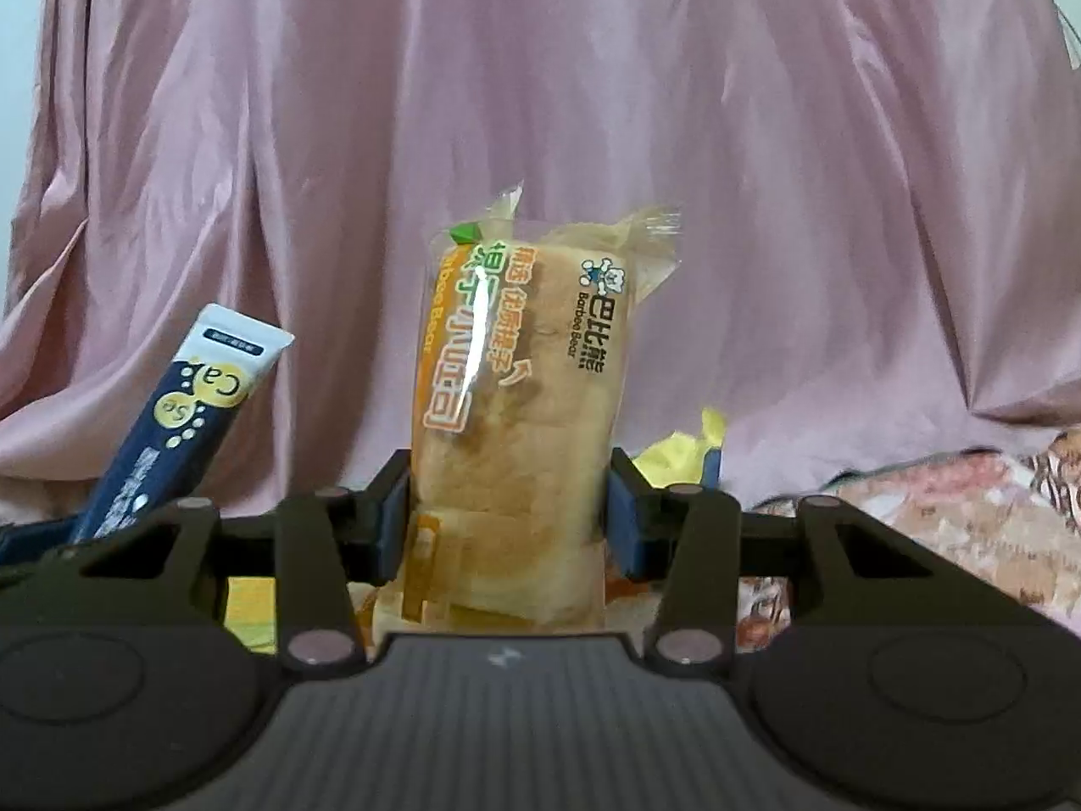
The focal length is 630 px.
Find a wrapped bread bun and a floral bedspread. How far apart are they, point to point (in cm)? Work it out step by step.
Wrapped bread bun: pixel (525, 403), depth ≈ 12.1 cm
Floral bedspread: pixel (1008, 539), depth ≈ 19.5 cm
Gap across the image ≈ 22.9 cm
Depth gap = 19.5 − 12.1 = 7.4 cm
Distance = √(gap across the image² + depth gap²) = √(22.9² + 7.4²) = 24.1 cm
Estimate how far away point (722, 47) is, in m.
0.439
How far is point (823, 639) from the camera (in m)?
0.053
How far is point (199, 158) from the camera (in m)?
0.535
